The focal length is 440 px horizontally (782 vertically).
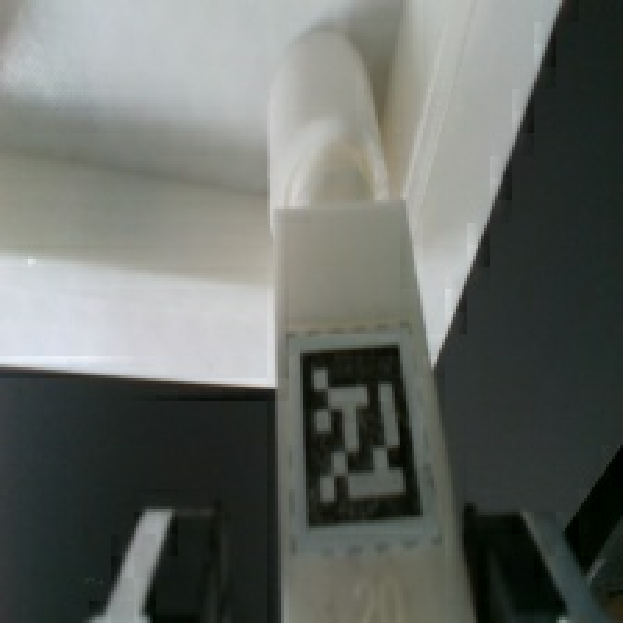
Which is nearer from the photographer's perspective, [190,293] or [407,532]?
[407,532]

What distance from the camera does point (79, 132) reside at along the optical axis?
13.3cm

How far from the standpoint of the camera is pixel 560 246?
174 mm

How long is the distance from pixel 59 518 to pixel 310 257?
0.659 ft

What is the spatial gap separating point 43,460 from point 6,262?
0.335 ft

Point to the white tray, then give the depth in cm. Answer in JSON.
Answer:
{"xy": [112, 196], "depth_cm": 13.5}

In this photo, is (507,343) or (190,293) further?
(507,343)

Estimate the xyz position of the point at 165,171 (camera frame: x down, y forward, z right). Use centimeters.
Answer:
(-2.5, 14.2, -4.8)

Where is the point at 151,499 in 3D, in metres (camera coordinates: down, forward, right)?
(0.055, 0.224, -0.084)

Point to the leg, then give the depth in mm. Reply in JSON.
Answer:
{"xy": [357, 418], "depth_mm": 74}

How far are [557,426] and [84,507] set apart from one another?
243 millimetres

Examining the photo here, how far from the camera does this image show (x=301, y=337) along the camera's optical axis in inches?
3.09

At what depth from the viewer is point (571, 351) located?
20.4 cm

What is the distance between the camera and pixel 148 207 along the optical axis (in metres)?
0.14

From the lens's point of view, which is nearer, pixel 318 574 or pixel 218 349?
pixel 318 574

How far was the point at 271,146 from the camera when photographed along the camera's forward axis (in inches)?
4.93

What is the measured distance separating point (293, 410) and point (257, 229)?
0.07 m

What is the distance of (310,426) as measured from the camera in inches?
2.89

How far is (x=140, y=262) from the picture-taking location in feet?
0.41
